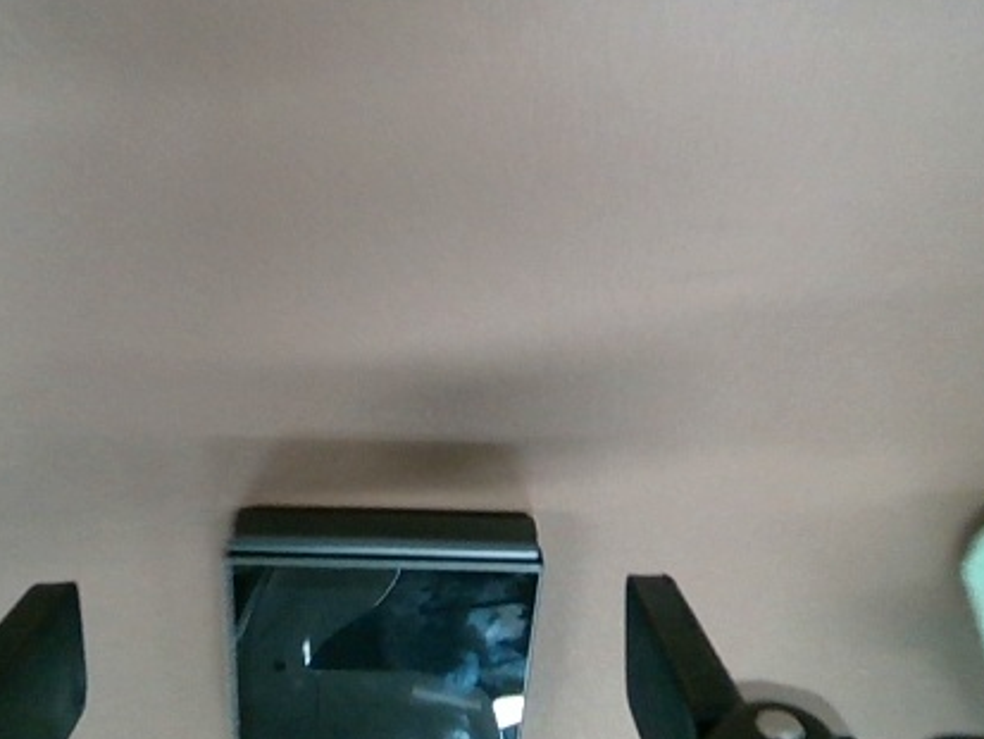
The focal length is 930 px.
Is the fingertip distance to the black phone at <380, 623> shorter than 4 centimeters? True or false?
False
